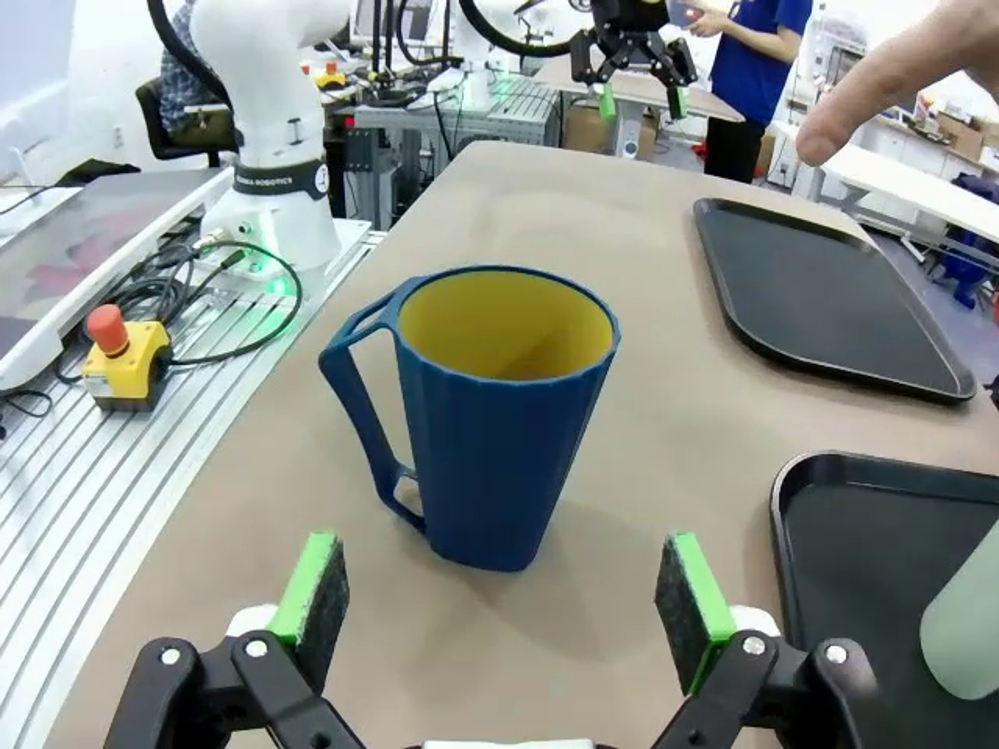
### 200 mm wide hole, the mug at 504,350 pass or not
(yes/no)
Yes

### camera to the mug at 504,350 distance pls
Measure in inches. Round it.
9 in or so.

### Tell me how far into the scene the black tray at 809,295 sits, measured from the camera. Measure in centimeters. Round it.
Around 48 cm.

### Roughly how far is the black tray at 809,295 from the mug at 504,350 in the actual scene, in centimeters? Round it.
They're about 39 cm apart.

